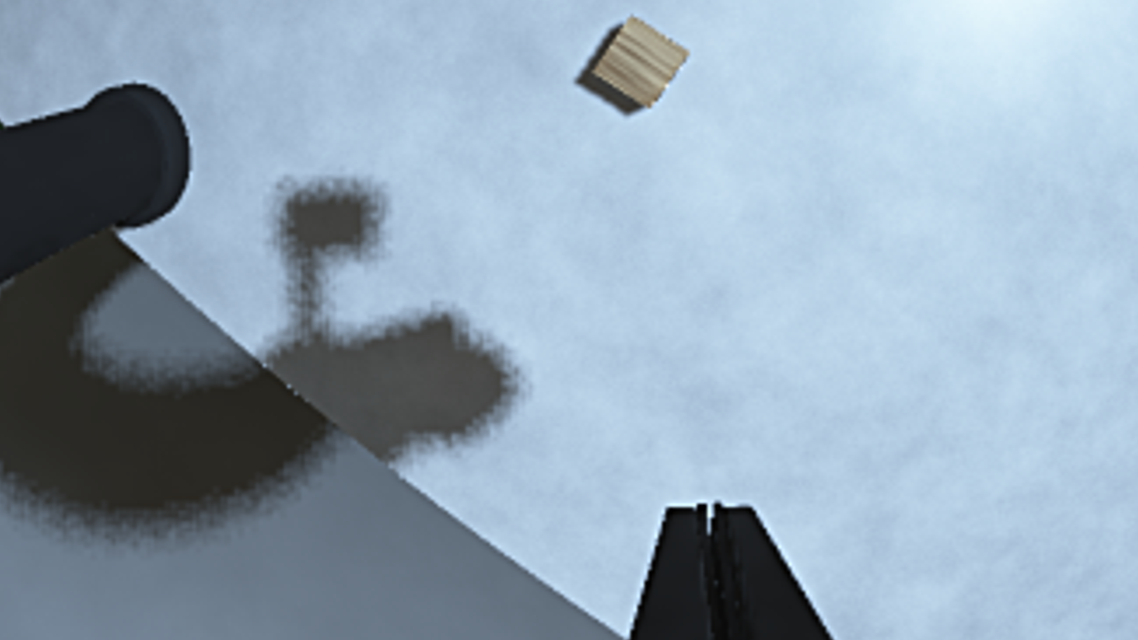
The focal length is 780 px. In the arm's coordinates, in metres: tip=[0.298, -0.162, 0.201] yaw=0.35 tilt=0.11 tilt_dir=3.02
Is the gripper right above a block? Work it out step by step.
Block: at (642, 61)
Where the gripper would land: (716, 178)
Error right in the image ≈ -0.034 m
Error up in the image ≈ 0.060 m
Image right, in the arm's axes = (cos(yaw), sin(yaw)) = (cos(0.35), sin(0.35)) = (0.939, 0.343)
Image up, in the arm's axes = (-sin(yaw), cos(yaw)) = (-0.343, 0.939)
Move = error right * image right + error up * image up = -0.034 * (0.939, 0.343) + 0.060 * (-0.343, 0.939) = (-0.053, 0.045) m
Target = tip + move = (0.298, -0.162) + (-0.053, 0.045) = (0.245, -0.117) m
Distance to move = sqrt((-0.053)^2 + 0.045^2) = 0.070 m
Lined up (within 0.02 m)? 0.070 >= 0.02, so no
